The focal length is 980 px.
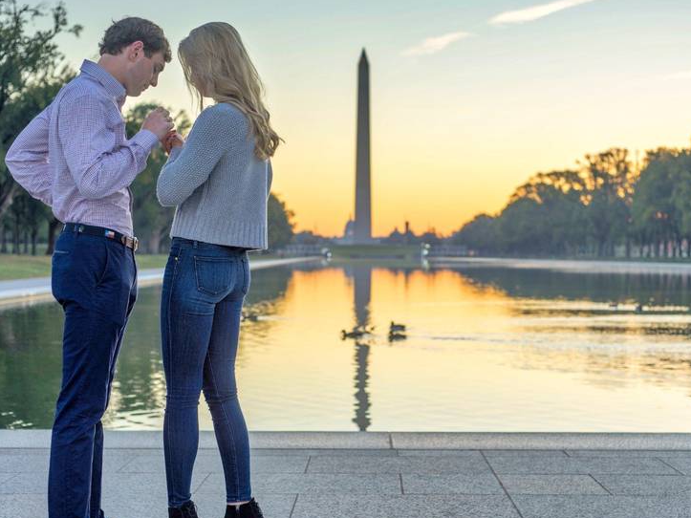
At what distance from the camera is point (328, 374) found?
1250 centimetres

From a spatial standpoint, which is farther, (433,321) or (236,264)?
(433,321)

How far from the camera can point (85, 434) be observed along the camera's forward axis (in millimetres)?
3815

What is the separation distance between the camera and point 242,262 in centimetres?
401

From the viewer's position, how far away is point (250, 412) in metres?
9.79

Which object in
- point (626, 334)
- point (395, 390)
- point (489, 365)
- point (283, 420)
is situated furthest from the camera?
point (626, 334)

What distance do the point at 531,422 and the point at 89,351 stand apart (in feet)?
20.4

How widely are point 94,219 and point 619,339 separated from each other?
14.3 m

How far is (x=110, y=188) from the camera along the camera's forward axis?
12.3 feet

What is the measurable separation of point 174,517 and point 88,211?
4.10 feet

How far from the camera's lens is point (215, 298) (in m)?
3.88

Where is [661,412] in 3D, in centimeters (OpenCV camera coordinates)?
(317, 154, 976)

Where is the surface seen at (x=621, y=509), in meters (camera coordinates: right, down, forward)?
(1.28, 1.16, 4.50)

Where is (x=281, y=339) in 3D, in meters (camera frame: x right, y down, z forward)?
(-1.07, 1.35, 16.42)

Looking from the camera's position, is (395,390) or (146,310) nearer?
(395,390)

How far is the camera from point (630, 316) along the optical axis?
21.7 m

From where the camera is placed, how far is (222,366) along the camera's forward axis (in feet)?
13.1

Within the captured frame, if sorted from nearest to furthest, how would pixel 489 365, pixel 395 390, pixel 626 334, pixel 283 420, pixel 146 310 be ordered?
1. pixel 283 420
2. pixel 395 390
3. pixel 489 365
4. pixel 626 334
5. pixel 146 310

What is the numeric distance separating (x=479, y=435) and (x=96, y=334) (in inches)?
121

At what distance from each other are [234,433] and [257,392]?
23.0 ft

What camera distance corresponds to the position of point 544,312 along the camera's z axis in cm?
2277

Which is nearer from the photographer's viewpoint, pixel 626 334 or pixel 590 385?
pixel 590 385

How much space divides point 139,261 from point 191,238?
2310 inches
